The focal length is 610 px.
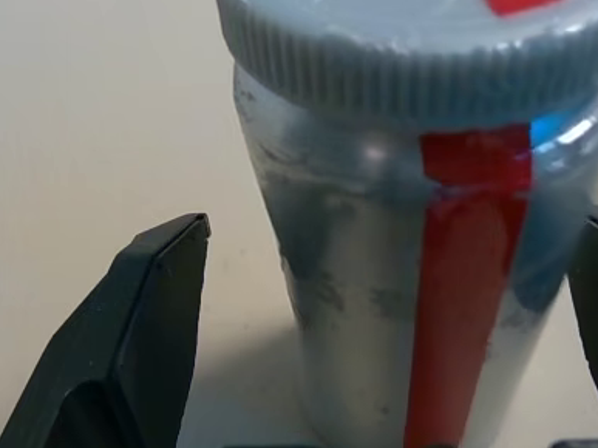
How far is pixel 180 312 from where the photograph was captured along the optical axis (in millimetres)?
106

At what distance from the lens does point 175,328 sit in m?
0.102

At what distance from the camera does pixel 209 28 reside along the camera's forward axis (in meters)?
0.286

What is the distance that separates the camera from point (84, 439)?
0.259ft

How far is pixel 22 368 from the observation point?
0.583ft

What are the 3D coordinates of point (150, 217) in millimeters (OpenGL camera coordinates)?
(-50, 2, -212)

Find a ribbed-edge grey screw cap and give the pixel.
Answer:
(383, 36)

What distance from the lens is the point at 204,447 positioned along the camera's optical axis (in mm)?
160

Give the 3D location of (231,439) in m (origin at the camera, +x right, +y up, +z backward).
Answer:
(-0.017, -0.056, -0.161)

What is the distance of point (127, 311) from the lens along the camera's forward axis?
0.088 m

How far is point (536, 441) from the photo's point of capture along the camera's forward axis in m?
0.156
